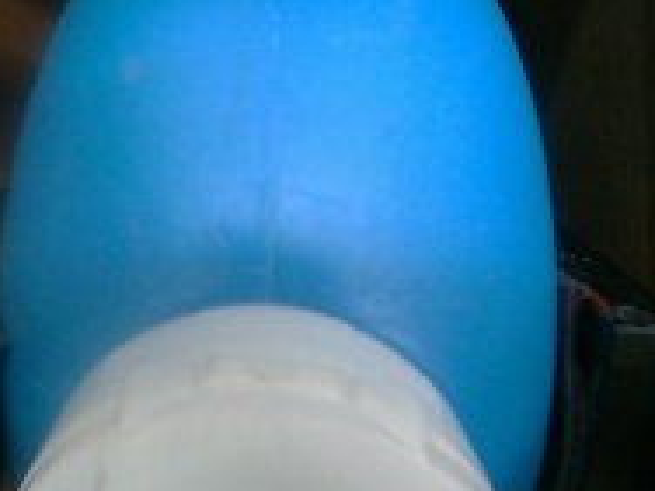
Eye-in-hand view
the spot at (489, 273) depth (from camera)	7.8 centimeters
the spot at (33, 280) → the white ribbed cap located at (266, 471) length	3.4 centimeters
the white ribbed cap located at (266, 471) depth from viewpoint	5.3 centimeters
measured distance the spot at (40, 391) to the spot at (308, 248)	3.1 centimeters
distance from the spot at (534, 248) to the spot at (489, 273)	0.7 centimeters
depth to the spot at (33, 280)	7.3 centimeters
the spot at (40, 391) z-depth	7.3 centimeters
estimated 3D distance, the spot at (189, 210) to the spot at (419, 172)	2.2 centimeters
